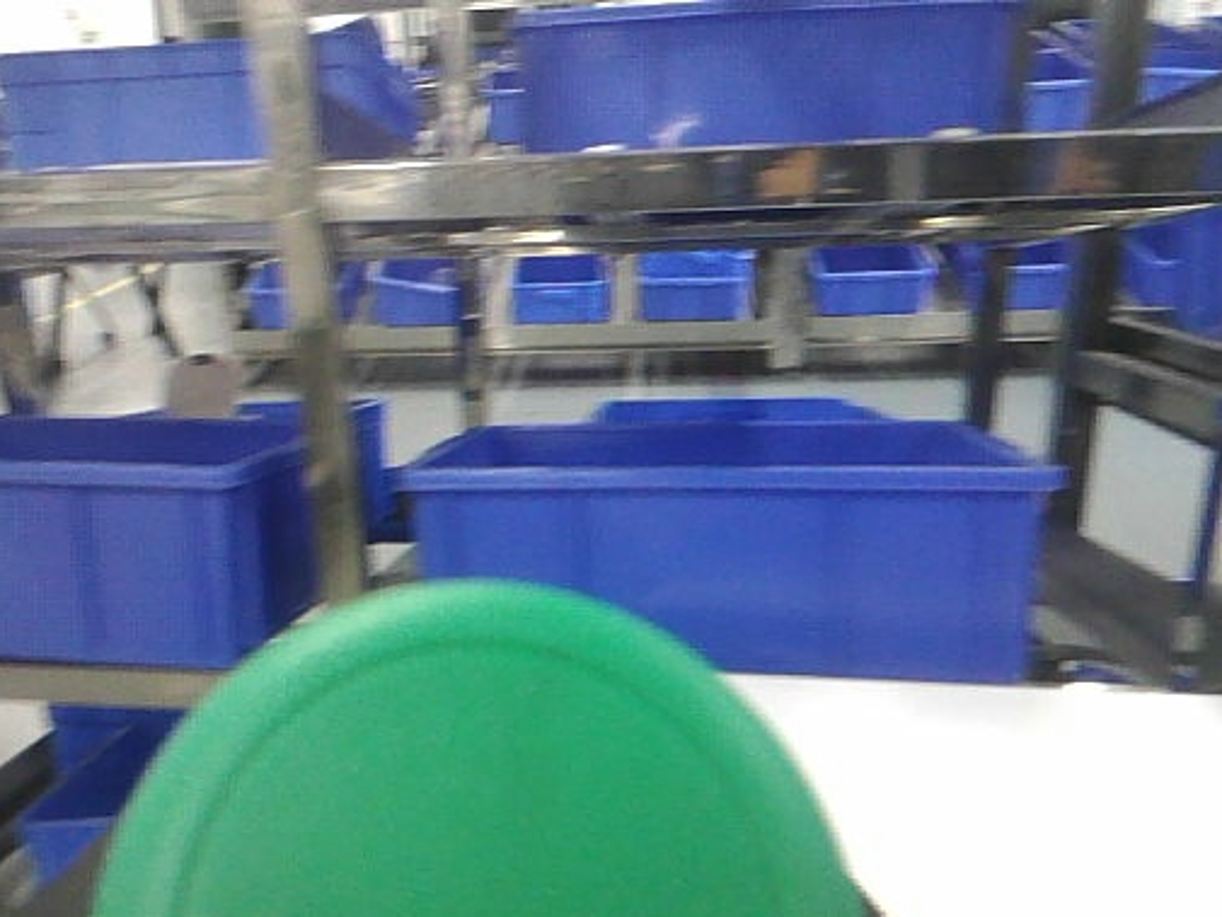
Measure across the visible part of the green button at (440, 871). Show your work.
Physical size ≈ 4.3 cm
Edge pixels: (100, 871), (848, 871)
Size in the image = 848 - 100 = 748 px
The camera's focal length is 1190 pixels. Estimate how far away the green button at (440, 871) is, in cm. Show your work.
Depth = focal length · physical size / size in the image = 1190 · 4.3 / 748 = 6.8 cm
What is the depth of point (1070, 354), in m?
1.372
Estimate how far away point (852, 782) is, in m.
0.714
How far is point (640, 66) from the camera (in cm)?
115.3
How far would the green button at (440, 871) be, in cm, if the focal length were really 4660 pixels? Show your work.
Depth = focal length · physical size / size in the image = 4660 · 4.3 / 748 = 26.8 cm
